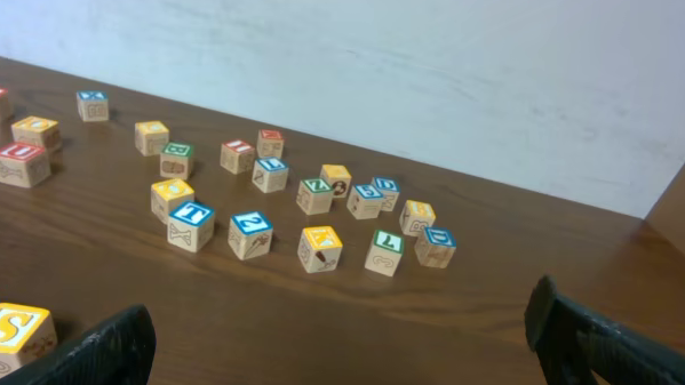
What's the camera's distance to pixel (x=602, y=71) in cm? Reply in plain English.
=> Close to 53.9cm.
What's the camera's distance to pixel (x=98, y=234) in cm? Reply in plain English.
=> Close to 31.6cm.
What's the camera's distance to pixel (x=433, y=89) in cm? Reply in plain English.
=> Close to 56.6cm.
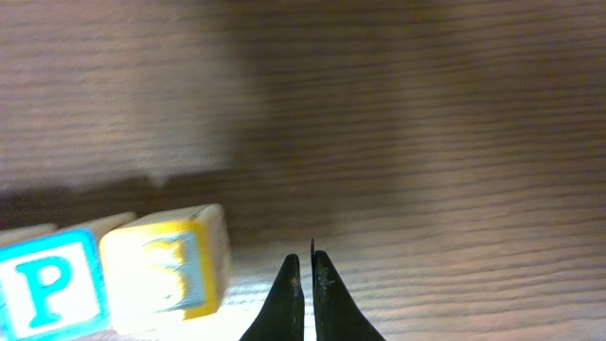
What's the camera's distance to pixel (x=23, y=61) in cm? Reply in plain English.
=> Close to 11.3cm.
What's the camera's distance to pixel (x=475, y=305) in cm? Reply in plain English.
=> Close to 12.8cm.
What's the camera's distance to pixel (x=225, y=210) in cm? Reply in plain English.
=> Close to 12.0cm.
